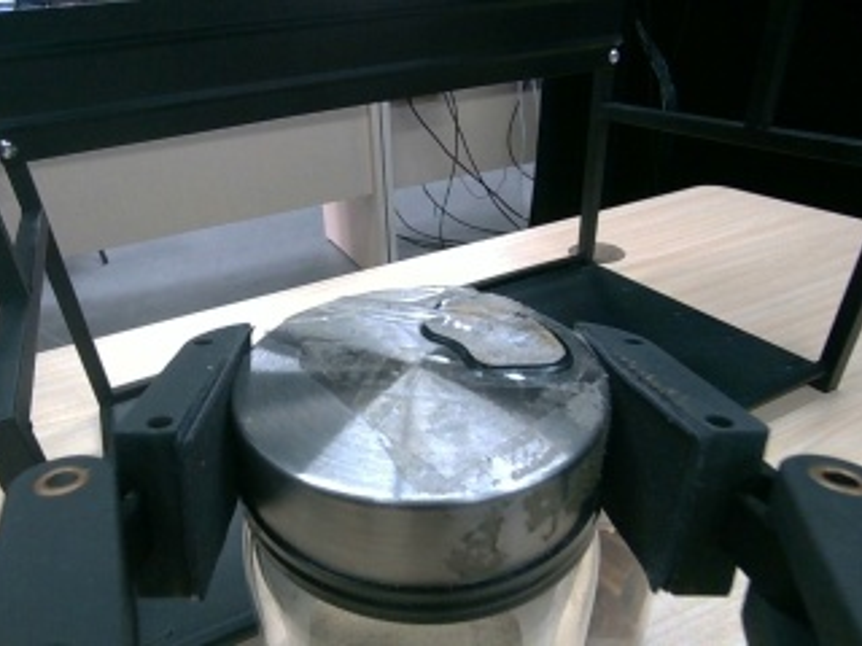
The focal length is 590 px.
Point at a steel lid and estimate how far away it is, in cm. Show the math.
Location: (418, 399)
Opposite edges: (241, 438), (602, 438)
Span in pixels = 602 - 241 = 361 px
Real span ≈ 4.2 cm
Distance from the camera = focal length × real span / span in pixels = 590 × 4.2 / 361 = 6.9 cm
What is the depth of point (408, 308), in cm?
8.4
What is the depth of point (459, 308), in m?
0.083
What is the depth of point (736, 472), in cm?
6.6
